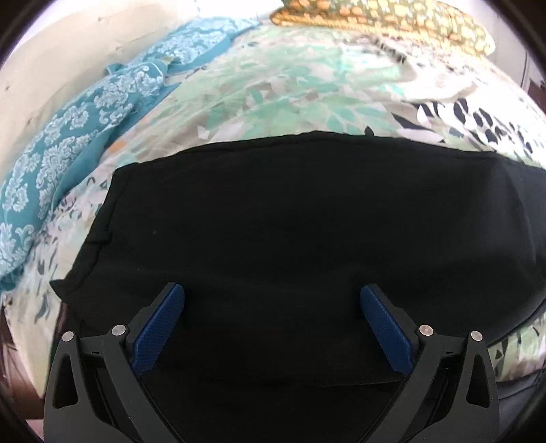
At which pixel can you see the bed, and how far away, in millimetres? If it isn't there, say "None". (273, 95), 253 mm
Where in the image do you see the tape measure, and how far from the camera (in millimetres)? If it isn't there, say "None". None
